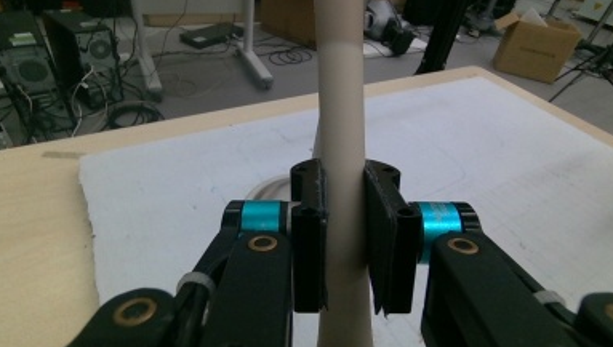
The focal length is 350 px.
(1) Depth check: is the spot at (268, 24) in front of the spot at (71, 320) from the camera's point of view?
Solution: no
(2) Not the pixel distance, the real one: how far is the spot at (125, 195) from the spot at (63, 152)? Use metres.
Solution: Best guess: 0.138 m.
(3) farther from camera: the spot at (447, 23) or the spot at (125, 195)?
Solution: I'd go with the spot at (447, 23).
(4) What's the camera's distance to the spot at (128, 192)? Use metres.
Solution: It's 0.383 m away.
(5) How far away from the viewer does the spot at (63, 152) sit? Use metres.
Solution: Somewhere near 0.441 m.
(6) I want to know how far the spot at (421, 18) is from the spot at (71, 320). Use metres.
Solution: Roughly 3.582 m in a straight line.
